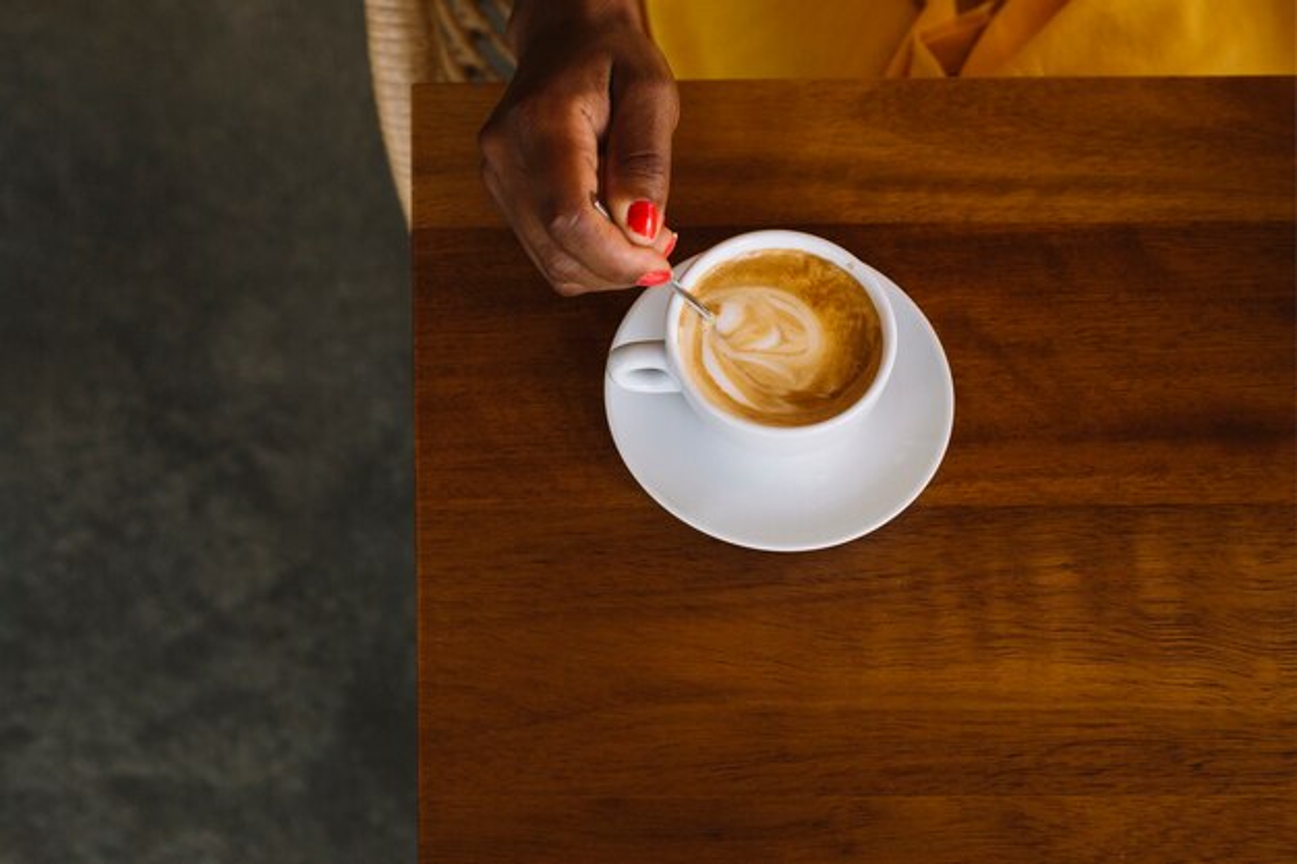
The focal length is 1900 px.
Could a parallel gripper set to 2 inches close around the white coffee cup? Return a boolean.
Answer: False
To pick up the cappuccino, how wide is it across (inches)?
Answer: 3.3
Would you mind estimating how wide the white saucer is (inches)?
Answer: 5.3
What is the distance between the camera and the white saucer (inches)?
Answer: 31.0
